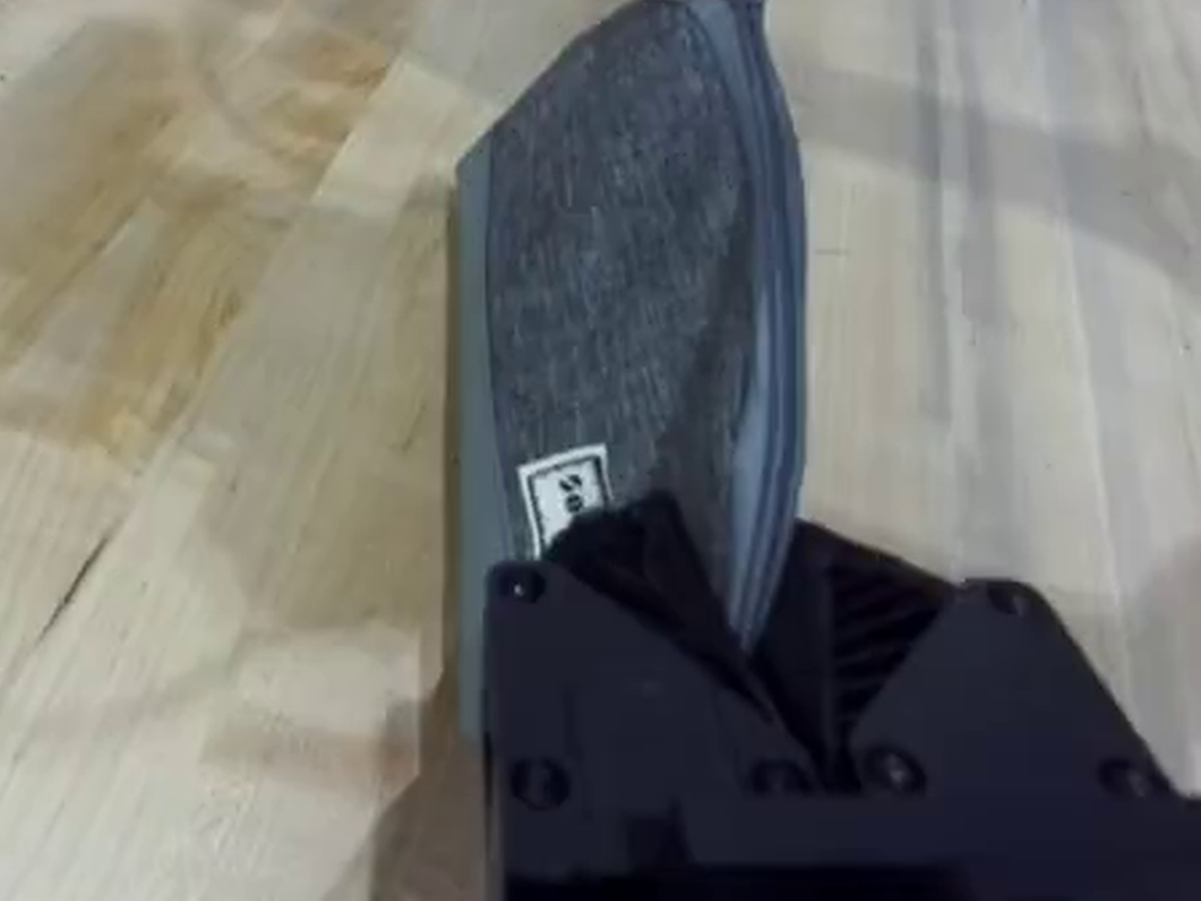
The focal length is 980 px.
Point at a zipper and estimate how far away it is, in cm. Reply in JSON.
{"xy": [770, 256], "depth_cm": 18.5}
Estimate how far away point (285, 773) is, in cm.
21.9
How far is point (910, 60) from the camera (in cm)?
45.7
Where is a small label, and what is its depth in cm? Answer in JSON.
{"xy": [558, 500], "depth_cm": 19.9}
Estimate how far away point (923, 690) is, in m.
0.14
